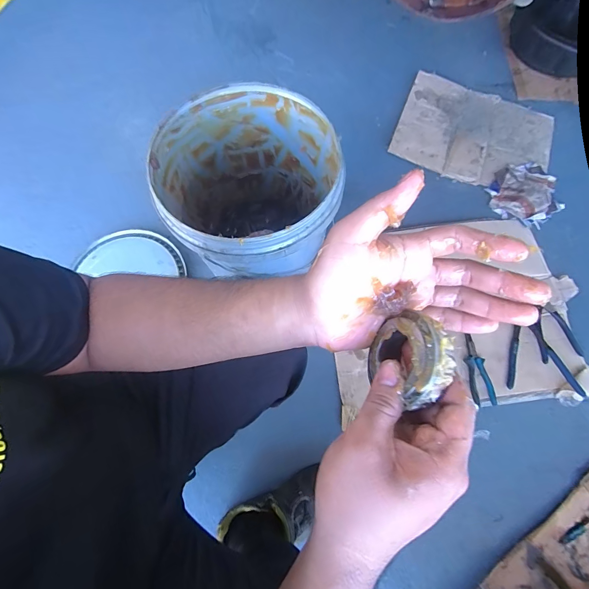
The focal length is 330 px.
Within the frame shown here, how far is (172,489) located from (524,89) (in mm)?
1538

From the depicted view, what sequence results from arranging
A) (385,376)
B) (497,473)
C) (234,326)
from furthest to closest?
(497,473) → (234,326) → (385,376)

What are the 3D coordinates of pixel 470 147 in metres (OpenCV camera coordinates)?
(0.538, -0.447, 0.999)

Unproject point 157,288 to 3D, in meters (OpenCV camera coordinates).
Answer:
(-0.121, -0.005, 0.288)

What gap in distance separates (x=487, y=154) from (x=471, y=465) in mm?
870

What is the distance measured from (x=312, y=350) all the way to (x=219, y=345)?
19.59 inches

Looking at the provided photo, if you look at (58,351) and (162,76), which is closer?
(58,351)

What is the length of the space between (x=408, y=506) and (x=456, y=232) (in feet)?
0.59

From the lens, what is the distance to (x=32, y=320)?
239 mm

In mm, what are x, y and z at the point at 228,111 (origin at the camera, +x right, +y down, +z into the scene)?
(-122, -335, 602)

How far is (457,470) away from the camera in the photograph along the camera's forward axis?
0.604ft

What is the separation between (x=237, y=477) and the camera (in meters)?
0.70

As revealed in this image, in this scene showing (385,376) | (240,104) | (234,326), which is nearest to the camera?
(385,376)

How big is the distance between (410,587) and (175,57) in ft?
5.30

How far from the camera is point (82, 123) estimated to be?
42.60 inches

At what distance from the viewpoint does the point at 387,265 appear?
0.23 m

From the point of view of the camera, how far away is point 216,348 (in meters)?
0.28

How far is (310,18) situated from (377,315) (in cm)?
135.4

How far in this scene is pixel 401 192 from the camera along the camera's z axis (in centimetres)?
21.2

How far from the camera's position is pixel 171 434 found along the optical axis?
0.42m

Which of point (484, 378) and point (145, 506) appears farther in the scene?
point (484, 378)

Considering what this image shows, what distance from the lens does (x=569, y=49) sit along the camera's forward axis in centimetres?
108.5

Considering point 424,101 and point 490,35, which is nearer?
point 424,101
